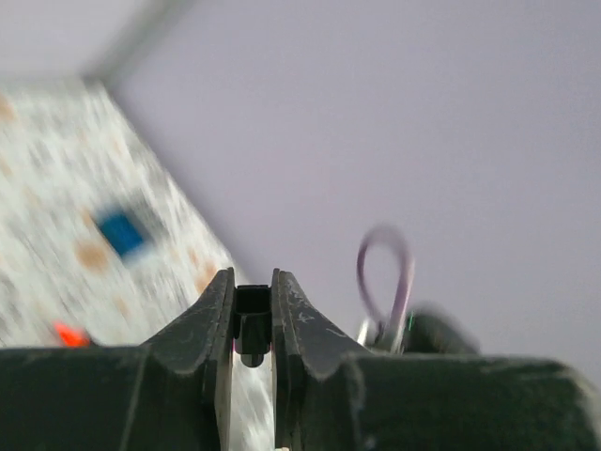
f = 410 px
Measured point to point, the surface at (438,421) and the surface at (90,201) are 54.0 cm apart.
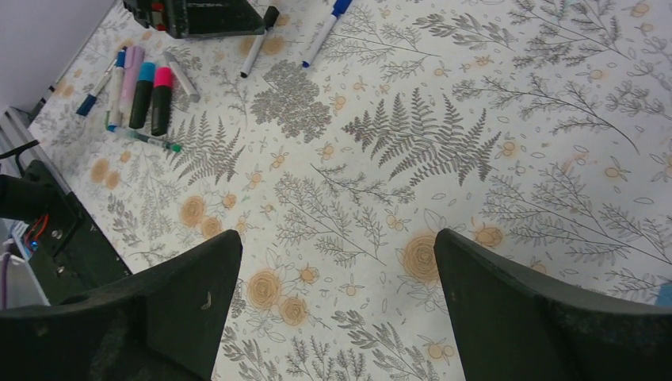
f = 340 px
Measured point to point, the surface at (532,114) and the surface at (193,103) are 42.2 cm apart.
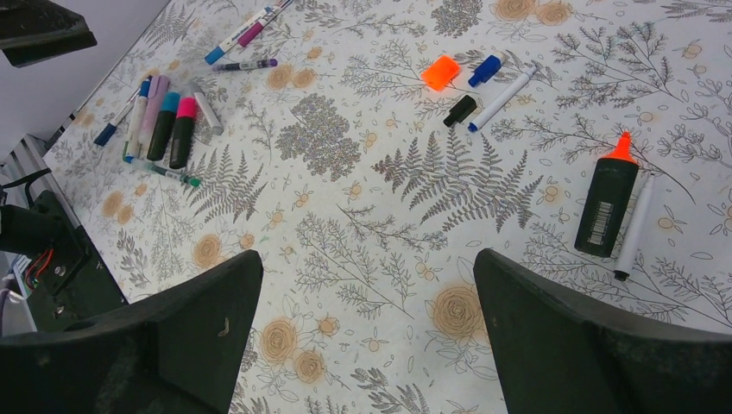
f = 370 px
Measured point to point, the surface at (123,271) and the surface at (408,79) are 42.4 cm apart.
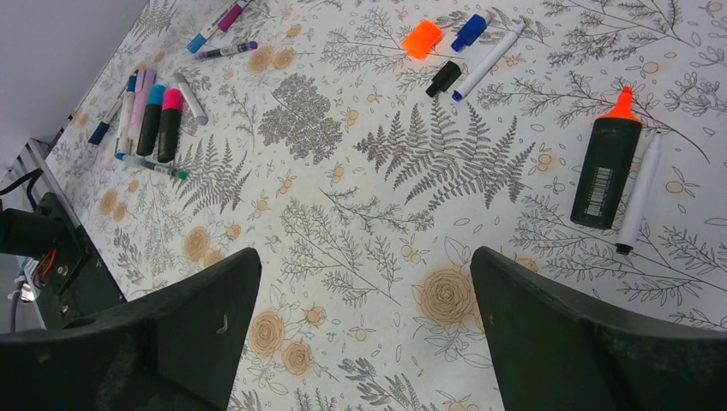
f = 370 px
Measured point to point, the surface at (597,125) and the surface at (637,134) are 2.4 cm apart.
